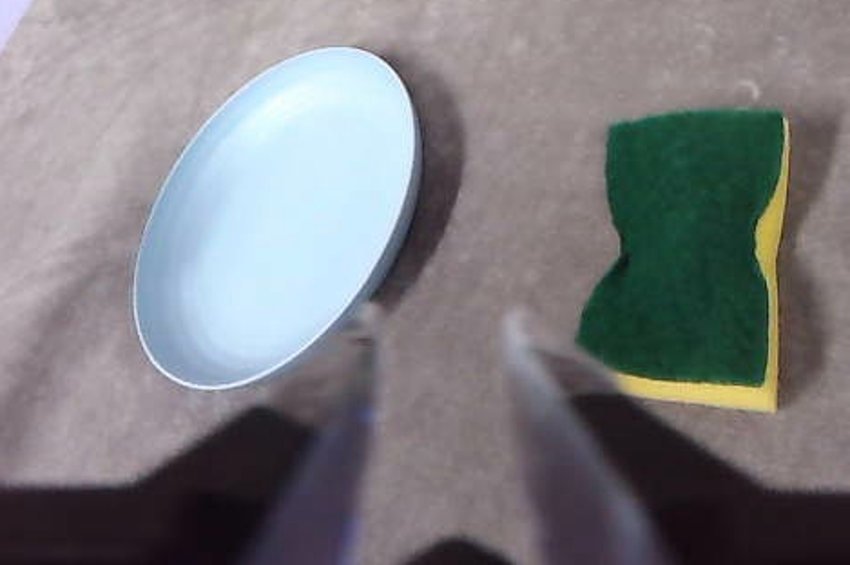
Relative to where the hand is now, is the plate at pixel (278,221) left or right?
The answer is left.
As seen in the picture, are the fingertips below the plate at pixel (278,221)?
Yes.
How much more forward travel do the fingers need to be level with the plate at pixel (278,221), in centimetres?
30.8cm ahead.
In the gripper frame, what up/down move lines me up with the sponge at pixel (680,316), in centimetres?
Move the gripper 7.1cm down.
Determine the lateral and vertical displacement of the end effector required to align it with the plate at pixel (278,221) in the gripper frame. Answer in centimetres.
It's 9.3cm left and 12.1cm down in the gripper's frame.
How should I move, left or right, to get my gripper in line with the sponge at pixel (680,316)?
Confirmed: right.
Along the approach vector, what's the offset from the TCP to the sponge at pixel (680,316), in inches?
4.8in ahead.
